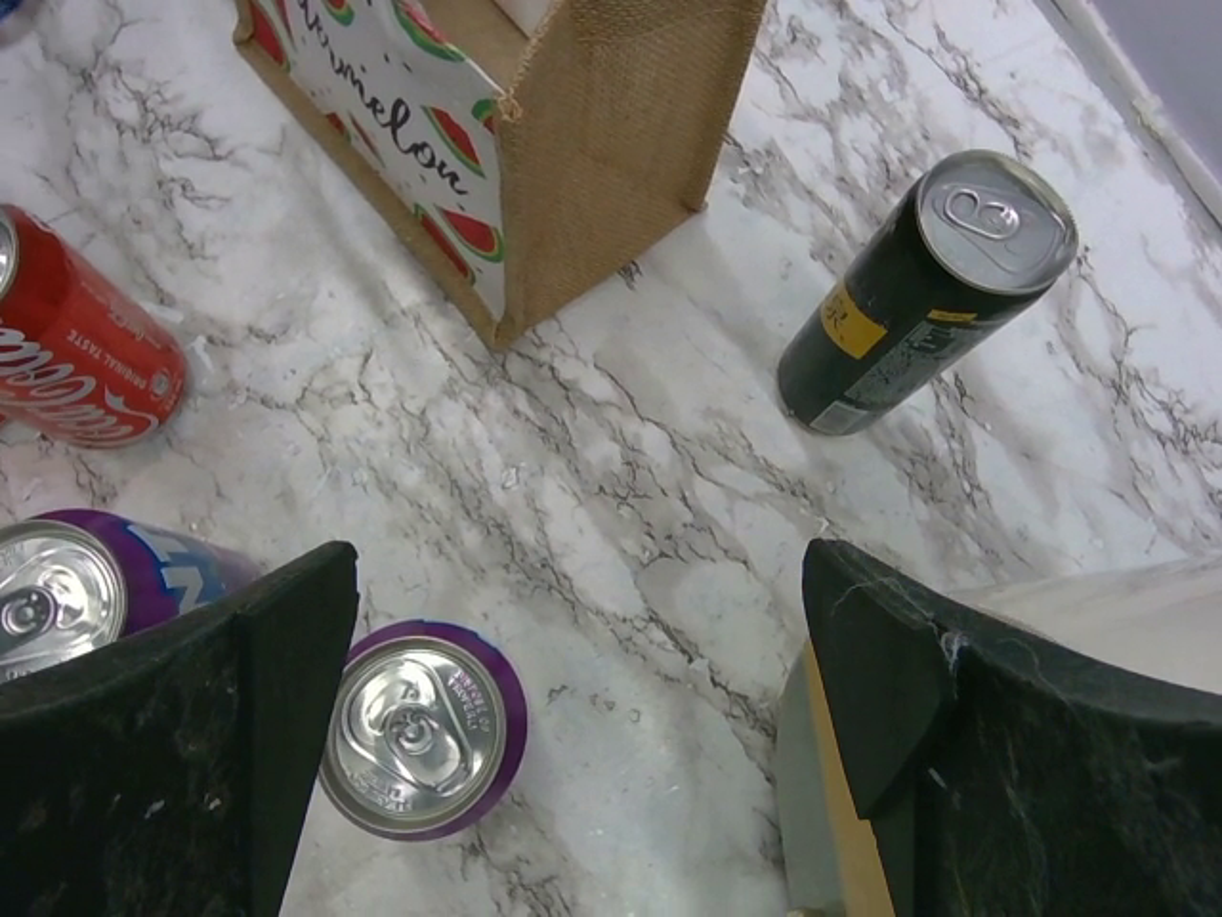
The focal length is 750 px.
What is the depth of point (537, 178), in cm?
26.9
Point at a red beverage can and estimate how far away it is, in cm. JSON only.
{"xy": [90, 371], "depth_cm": 27.5}
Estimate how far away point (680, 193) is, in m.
0.367
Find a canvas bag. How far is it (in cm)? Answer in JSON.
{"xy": [527, 163], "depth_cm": 25.6}
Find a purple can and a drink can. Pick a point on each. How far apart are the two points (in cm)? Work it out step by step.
Purple can: at (90, 577), depth: about 21.7 cm
Drink can: at (978, 239), depth: about 24.1 cm
Gap across the image: about 29.0 cm
Depth gap = 24.1 - 21.7 = 2.4 cm
Distance = sqrt(gap across the image^2 + depth gap^2) = sqrt(29.0^2 + 2.4^2) = 29.1 cm
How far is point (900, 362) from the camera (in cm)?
28.5
